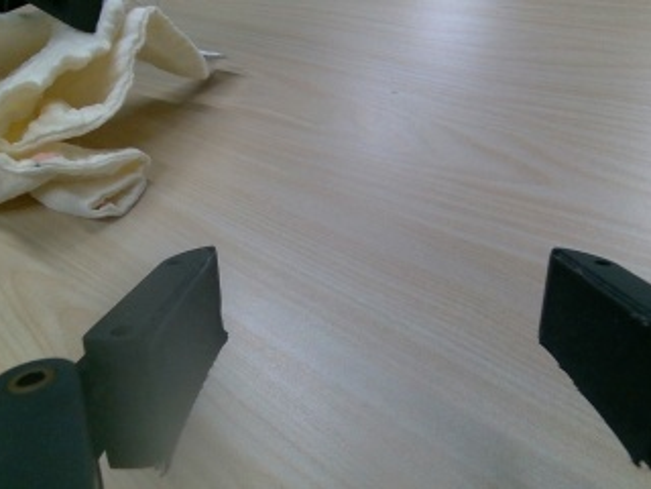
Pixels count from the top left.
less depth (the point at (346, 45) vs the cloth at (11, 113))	cloth at (11, 113)
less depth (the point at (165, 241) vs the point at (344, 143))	point at (165, 241)
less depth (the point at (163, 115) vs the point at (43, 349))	point at (43, 349)
